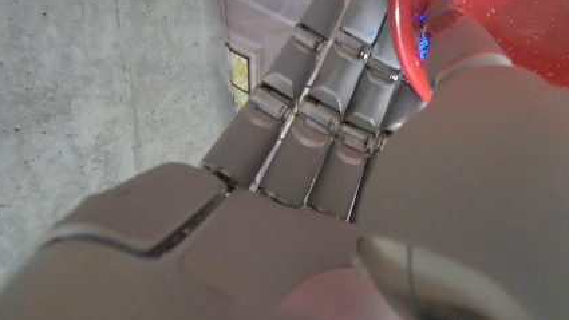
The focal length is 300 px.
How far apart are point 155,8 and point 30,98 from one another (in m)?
0.27

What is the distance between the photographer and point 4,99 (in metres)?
0.49

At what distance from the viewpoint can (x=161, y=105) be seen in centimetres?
71.4

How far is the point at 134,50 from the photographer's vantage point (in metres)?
0.64

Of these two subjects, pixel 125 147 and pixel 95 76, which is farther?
pixel 125 147

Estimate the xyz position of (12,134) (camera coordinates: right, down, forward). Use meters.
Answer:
(-0.378, -0.037, 0.506)

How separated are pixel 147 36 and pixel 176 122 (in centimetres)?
18.5

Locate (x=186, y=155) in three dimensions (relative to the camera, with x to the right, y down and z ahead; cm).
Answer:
(-23.6, -1.2, 81.2)

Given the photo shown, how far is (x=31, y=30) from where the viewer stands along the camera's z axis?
0.50 metres

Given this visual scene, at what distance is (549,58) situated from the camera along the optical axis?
0.410 ft

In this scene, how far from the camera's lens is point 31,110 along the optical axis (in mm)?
518

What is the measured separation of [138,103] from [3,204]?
0.25 meters

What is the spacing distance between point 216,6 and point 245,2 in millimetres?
155

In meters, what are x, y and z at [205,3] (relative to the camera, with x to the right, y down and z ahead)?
(-0.188, -0.360, 0.764)

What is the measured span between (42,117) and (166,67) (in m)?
0.24

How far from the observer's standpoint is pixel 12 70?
1.604 ft

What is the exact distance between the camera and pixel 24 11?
48.5cm

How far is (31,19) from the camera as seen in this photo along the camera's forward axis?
0.49m

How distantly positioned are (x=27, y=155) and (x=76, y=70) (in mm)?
141
